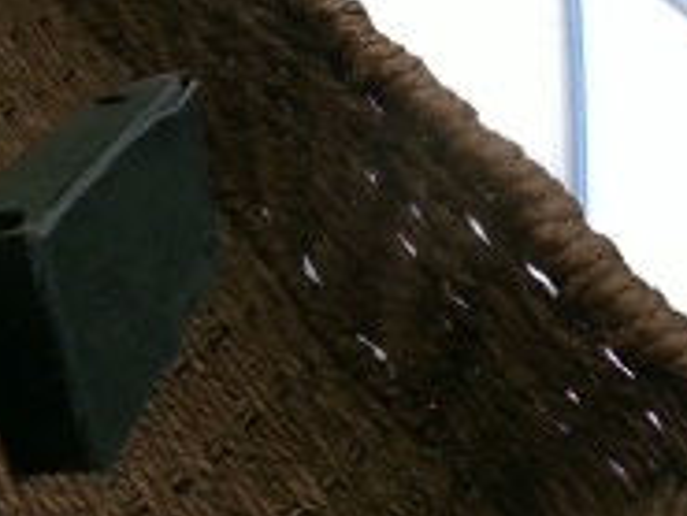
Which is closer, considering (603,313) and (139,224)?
(139,224)

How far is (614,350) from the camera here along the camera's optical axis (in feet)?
0.378

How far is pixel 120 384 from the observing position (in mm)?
87

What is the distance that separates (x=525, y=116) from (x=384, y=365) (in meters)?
0.109

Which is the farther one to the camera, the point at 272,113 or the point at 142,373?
the point at 272,113

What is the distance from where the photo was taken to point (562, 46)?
29.0 centimetres

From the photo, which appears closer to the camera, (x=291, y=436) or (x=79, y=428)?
(x=79, y=428)

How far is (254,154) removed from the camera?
0.689ft

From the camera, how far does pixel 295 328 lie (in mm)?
230

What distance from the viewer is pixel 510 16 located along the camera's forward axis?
0.296 meters

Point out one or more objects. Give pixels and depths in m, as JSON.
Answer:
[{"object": "brown woven wicker basket", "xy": [473, 217], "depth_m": 0.131}]

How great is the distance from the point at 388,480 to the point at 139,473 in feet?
0.201

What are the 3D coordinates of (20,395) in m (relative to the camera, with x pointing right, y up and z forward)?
(-0.029, -0.012, 0.080)

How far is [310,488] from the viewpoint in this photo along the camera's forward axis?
20.9cm

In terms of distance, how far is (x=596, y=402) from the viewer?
131 mm

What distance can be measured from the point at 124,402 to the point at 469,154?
6.2 cm

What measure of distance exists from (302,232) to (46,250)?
139 mm

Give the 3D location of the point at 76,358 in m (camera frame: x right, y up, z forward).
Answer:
(-0.024, -0.009, 0.079)
